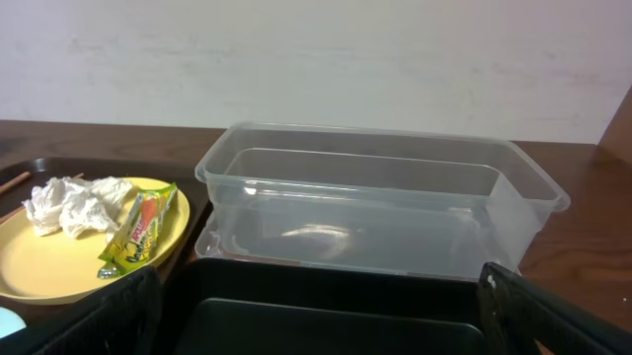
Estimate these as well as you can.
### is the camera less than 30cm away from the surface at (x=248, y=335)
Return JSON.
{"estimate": true}

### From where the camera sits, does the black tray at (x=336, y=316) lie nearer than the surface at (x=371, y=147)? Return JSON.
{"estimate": true}

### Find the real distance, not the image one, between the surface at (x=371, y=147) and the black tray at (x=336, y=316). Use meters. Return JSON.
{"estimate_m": 0.192}

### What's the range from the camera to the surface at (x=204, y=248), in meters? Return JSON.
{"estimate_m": 0.331}

